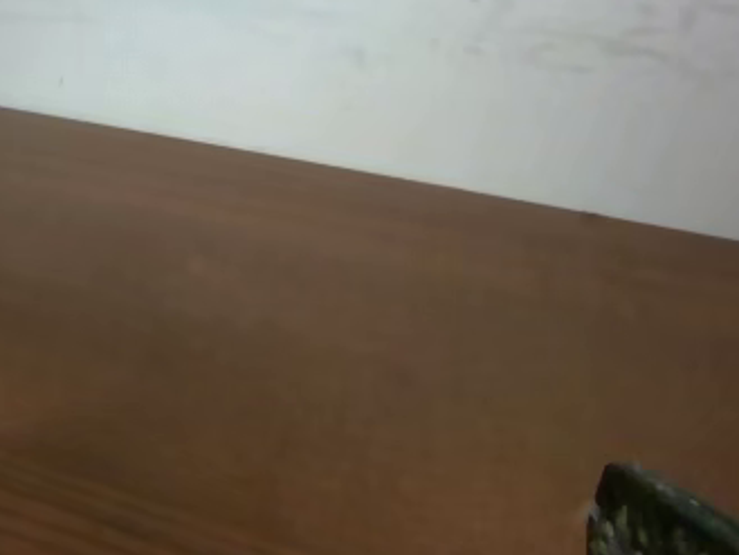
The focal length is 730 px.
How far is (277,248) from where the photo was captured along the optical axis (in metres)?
0.502

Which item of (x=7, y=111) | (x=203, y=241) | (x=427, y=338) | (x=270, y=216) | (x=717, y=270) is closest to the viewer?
(x=427, y=338)

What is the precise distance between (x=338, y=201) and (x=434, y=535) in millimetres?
311

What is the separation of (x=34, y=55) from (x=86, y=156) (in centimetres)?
12.6

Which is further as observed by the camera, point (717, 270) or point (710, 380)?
point (717, 270)

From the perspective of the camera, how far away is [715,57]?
0.565 metres

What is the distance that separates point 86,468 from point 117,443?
2.0cm

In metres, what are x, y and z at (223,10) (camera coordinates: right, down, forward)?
(-0.120, -0.220, 0.577)

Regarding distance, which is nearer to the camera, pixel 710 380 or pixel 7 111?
pixel 710 380

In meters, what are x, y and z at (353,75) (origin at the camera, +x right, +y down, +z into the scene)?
(-0.014, -0.166, 0.595)

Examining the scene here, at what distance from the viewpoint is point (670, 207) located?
0.625m

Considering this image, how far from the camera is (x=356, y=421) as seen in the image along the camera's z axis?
14.64 inches

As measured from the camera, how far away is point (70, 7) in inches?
23.10

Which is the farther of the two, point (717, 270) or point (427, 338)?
point (717, 270)

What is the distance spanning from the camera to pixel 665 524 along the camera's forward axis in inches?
3.43

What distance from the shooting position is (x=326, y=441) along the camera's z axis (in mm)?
356

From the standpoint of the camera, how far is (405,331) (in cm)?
44.5

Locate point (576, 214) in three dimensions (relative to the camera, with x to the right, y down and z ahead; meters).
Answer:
(0.163, -0.052, 0.627)

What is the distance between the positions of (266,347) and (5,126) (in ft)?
1.208

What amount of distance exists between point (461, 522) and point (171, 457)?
5.09 inches

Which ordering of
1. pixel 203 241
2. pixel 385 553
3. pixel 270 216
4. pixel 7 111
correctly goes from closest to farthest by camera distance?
1. pixel 385 553
2. pixel 203 241
3. pixel 270 216
4. pixel 7 111

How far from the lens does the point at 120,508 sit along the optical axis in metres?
0.298

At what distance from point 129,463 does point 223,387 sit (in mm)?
69
